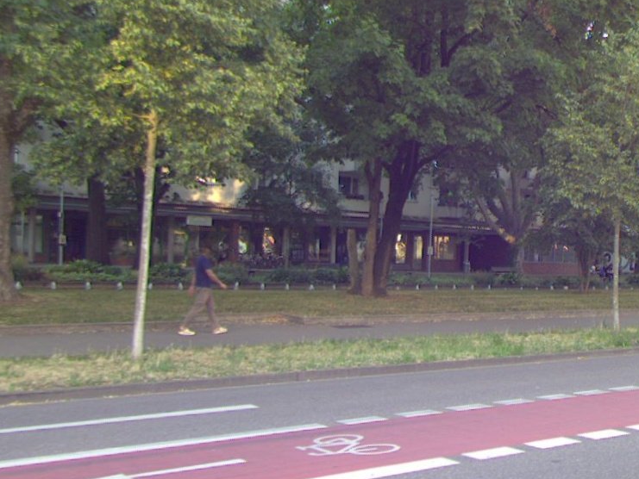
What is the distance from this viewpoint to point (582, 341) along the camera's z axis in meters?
15.5

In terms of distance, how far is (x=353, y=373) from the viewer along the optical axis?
12.2m

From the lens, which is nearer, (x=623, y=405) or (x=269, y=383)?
(x=623, y=405)

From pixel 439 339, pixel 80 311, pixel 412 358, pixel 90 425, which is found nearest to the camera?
pixel 90 425

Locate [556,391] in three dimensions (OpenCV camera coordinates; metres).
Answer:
(2.89, 1.78, 10.10)

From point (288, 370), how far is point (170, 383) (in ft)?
5.31

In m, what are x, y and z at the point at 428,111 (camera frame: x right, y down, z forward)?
(2.17, -2.44, 16.93)

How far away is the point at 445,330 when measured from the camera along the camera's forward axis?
1748 cm

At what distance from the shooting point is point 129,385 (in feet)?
34.9

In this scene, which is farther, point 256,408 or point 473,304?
point 473,304

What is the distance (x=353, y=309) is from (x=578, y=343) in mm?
6158

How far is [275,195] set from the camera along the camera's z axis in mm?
43312

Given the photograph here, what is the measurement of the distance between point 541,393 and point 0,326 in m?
9.66

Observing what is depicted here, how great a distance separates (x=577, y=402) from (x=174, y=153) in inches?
236

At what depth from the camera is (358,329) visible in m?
17.4

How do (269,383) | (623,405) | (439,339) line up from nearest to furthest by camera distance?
(623,405) < (269,383) < (439,339)

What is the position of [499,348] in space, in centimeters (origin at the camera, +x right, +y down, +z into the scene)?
(305, 178, 1423)

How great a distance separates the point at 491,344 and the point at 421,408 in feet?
21.3

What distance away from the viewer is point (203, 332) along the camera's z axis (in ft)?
53.4

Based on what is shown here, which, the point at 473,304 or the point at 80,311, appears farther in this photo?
the point at 473,304

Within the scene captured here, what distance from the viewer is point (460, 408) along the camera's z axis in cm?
897

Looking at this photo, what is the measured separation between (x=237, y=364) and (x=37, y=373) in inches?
97.3

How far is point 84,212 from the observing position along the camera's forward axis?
55.5m
